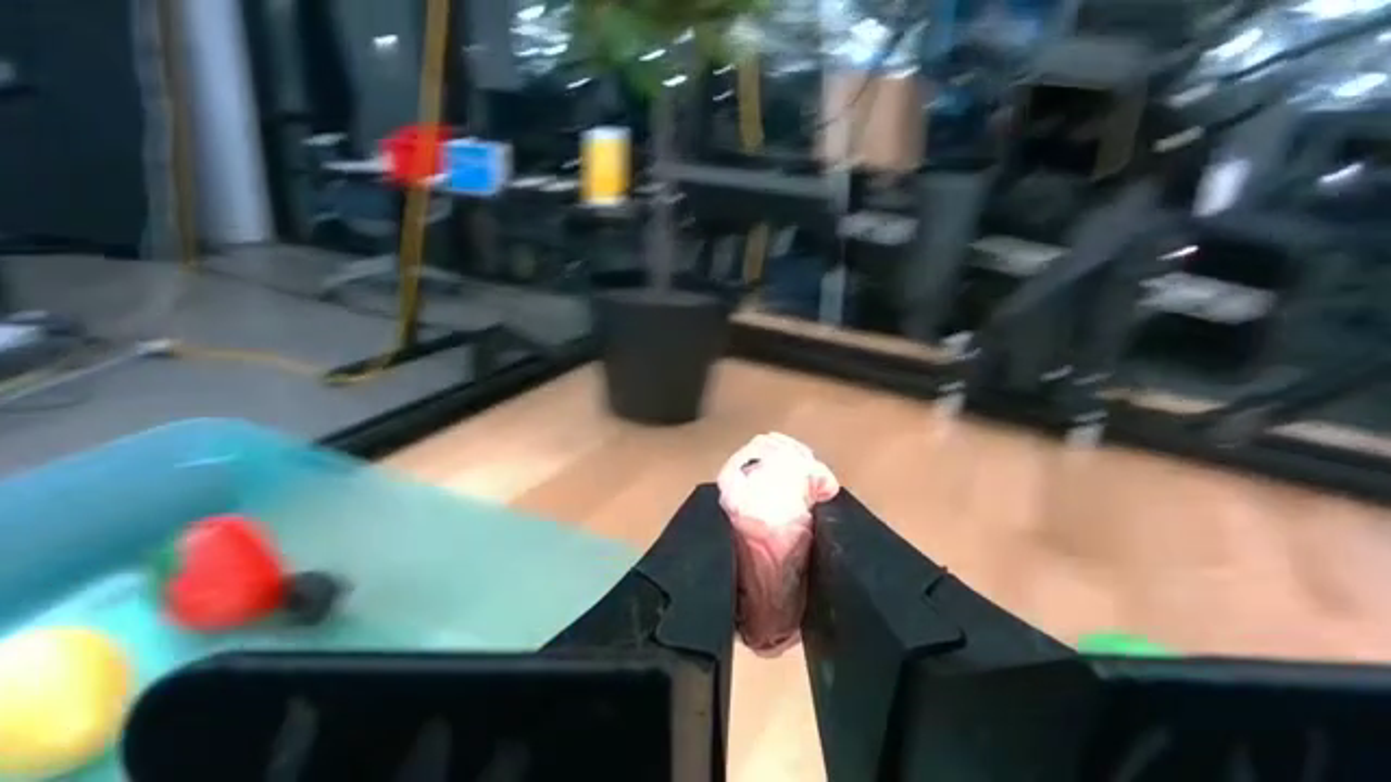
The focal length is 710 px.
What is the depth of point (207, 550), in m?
0.271
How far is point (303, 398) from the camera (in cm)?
259.4
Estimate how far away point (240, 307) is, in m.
3.564
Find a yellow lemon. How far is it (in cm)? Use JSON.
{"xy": [66, 670], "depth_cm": 21.2}
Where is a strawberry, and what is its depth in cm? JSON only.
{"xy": [220, 574], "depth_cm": 27.1}
